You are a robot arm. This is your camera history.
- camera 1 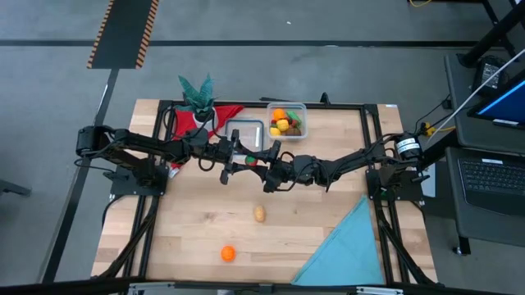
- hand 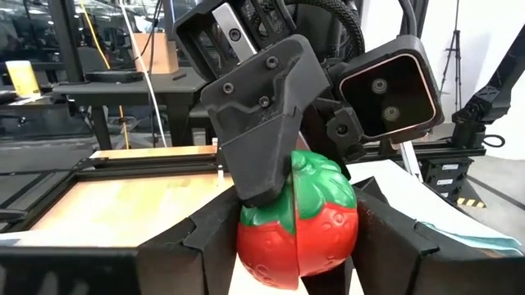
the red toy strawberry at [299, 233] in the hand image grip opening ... 2.8 centimeters
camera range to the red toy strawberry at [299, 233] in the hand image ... 7.7 centimeters
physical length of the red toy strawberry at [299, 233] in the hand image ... 4.4 centimeters
